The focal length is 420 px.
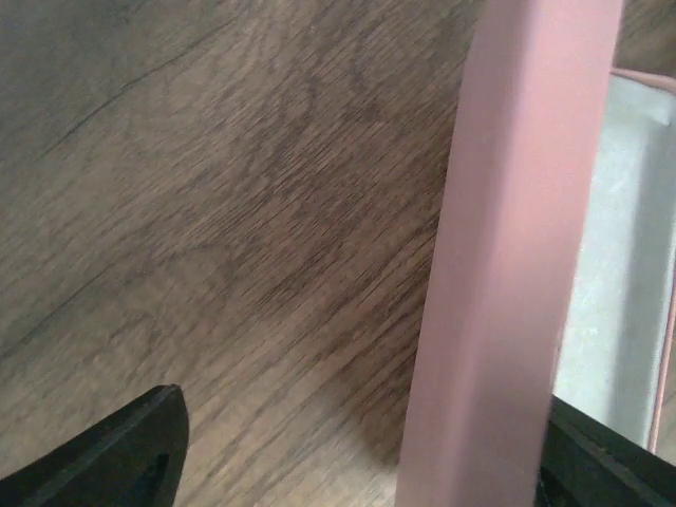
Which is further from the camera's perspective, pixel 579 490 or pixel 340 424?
pixel 340 424

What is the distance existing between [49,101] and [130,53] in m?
0.033

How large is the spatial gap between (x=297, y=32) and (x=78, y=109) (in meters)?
0.081

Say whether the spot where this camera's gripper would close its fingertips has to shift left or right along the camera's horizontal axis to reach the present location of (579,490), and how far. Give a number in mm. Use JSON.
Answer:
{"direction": "right", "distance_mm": 38}

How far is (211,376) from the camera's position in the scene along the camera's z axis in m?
0.146

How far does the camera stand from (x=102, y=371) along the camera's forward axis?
144 millimetres

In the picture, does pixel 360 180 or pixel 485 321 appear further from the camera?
pixel 360 180

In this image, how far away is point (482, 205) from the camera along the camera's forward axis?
71mm

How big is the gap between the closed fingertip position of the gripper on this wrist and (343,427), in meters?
0.059

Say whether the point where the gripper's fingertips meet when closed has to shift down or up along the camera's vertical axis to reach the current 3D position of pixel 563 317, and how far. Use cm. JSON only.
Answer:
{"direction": "up", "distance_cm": 2.5}

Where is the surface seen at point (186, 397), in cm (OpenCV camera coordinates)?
(-5.5, 5.0, 14.6)

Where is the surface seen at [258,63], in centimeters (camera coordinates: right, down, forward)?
(-3.0, -6.8, 14.6)

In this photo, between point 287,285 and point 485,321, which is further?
point 287,285

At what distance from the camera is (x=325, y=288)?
148mm

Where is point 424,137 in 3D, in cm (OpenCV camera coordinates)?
(2.9, -4.3, 14.9)

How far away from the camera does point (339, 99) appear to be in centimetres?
14.7

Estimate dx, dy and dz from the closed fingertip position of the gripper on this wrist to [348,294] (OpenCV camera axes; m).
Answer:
(0.001, -0.022, 0.053)

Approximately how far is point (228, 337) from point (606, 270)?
14.0cm

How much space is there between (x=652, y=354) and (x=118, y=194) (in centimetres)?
20.3

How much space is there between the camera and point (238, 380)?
14.6 centimetres

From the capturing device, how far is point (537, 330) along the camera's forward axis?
2.61 inches

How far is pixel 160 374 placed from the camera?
0.476 ft

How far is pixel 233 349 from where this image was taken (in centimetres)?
14.6

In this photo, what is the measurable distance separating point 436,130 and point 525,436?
11.1 cm

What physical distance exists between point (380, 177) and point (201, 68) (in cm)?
7.4
